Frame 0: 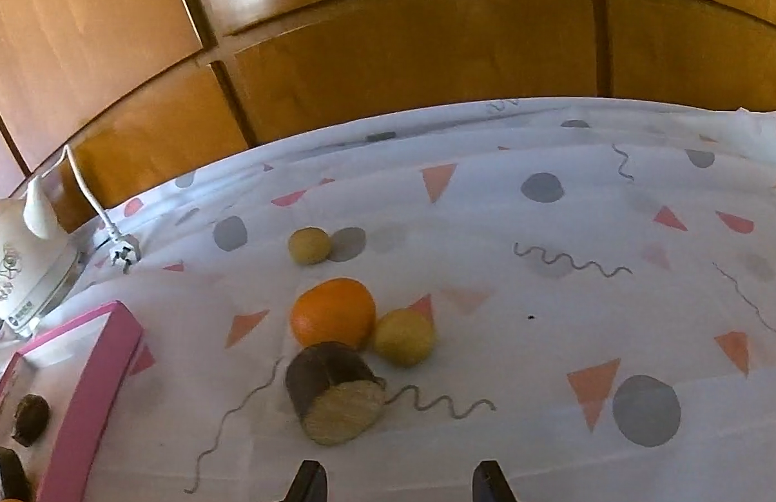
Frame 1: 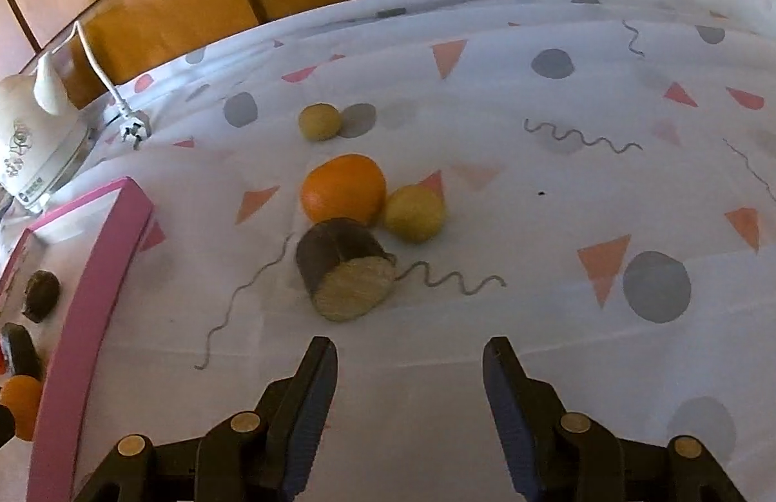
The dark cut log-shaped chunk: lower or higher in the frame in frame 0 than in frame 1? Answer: Lower
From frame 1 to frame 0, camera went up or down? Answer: Up
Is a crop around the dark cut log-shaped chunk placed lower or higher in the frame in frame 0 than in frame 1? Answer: Lower
